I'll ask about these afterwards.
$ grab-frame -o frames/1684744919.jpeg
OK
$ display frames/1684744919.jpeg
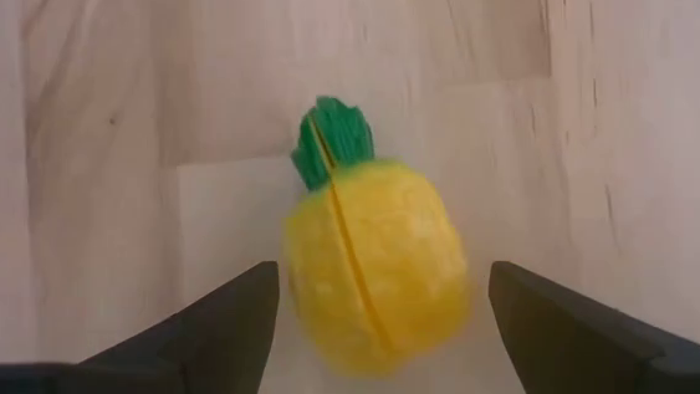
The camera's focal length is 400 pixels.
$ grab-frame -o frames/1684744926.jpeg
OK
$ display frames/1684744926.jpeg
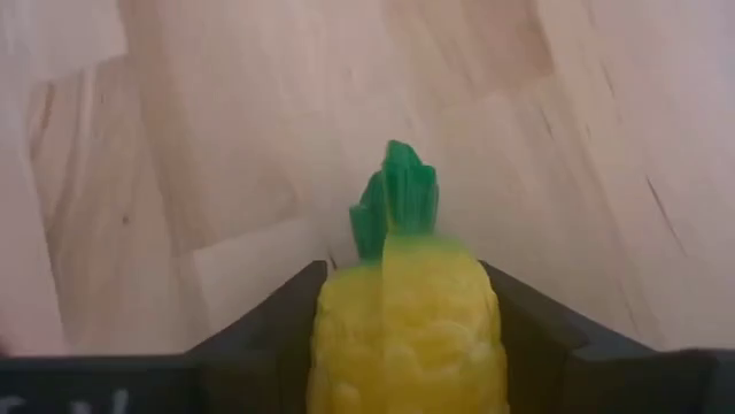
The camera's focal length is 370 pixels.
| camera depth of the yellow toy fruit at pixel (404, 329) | 0.07 m |
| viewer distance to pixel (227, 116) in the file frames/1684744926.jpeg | 0.13 m |
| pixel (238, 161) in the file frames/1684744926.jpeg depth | 0.13 m |
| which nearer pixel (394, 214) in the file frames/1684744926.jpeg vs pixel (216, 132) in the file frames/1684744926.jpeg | pixel (394, 214) in the file frames/1684744926.jpeg |
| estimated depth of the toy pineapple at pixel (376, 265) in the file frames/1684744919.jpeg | 0.09 m |
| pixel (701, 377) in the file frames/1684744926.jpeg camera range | 0.04 m |
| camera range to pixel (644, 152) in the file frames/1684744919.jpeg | 0.14 m |
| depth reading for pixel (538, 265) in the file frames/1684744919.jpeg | 0.13 m |
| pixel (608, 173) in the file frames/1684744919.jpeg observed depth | 0.14 m |
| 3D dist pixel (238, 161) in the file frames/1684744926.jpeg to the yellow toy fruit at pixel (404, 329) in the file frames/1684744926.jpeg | 0.09 m |
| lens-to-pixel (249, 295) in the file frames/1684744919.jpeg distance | 0.08 m |
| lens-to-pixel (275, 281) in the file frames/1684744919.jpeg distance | 0.10 m |
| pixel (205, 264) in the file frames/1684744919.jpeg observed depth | 0.14 m |
